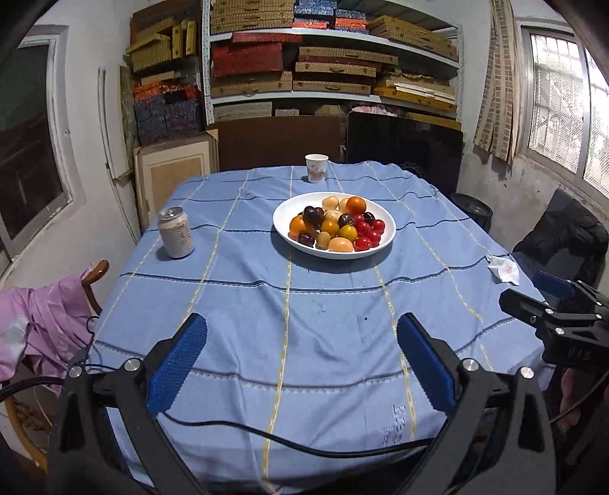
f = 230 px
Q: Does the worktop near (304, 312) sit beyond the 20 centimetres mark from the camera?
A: yes
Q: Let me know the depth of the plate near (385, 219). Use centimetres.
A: 49.4 centimetres or so.
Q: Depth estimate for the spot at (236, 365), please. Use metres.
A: Maybe 0.254 metres.
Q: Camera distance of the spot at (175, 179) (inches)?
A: Somewhere near 53.8 inches.
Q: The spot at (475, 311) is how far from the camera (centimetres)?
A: About 30.1 centimetres.
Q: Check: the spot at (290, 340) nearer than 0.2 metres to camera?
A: no
